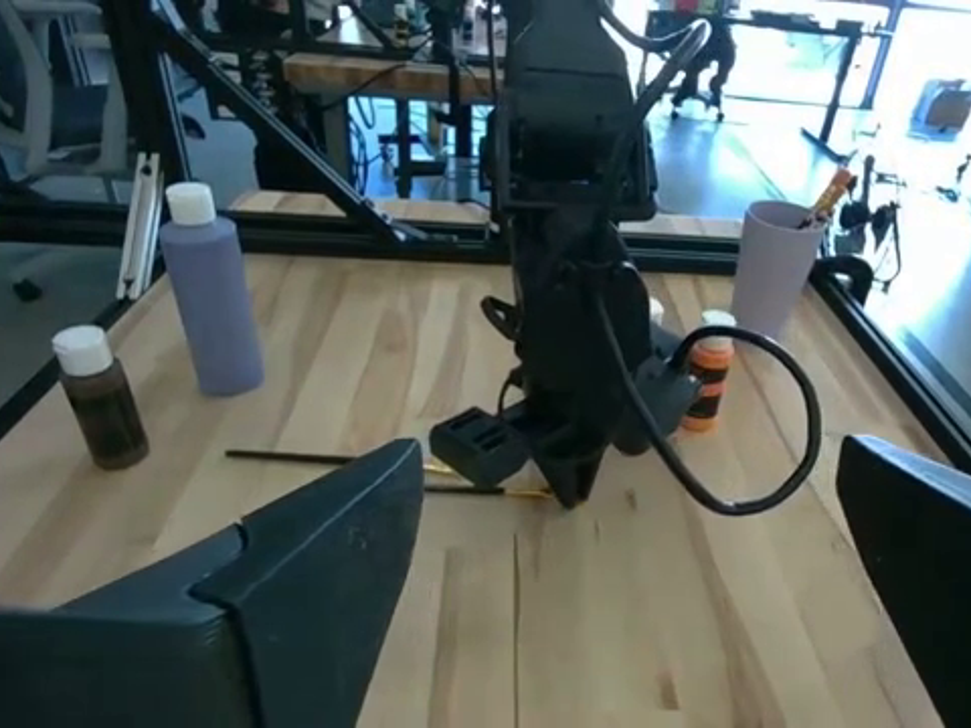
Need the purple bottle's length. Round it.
It measures roughly 16 cm.

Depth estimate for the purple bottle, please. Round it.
45 cm.

